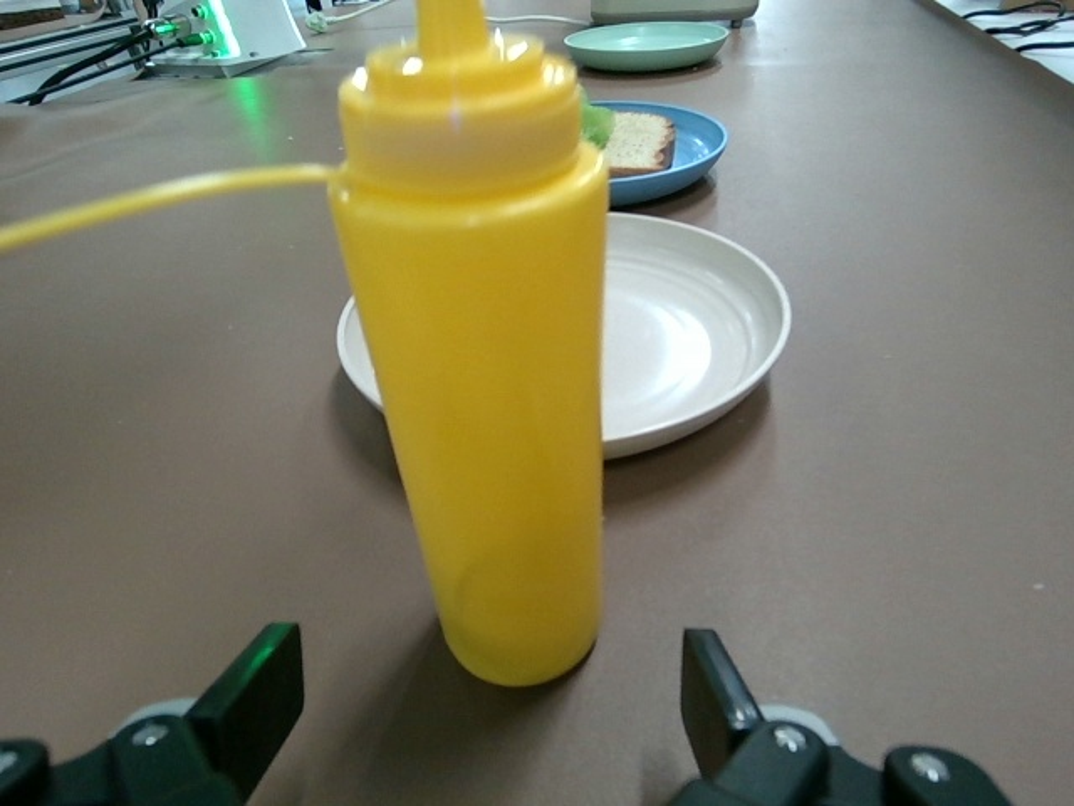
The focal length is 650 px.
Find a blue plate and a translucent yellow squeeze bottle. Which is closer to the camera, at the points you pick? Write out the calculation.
Blue plate: at (698, 135), depth ≈ 50.4 cm
Translucent yellow squeeze bottle: at (467, 193), depth ≈ 9.3 cm
Compare the depths: 9.3 < 50.4
Answer: translucent yellow squeeze bottle
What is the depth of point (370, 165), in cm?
9.4
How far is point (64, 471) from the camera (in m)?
0.263
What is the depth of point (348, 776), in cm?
16.3
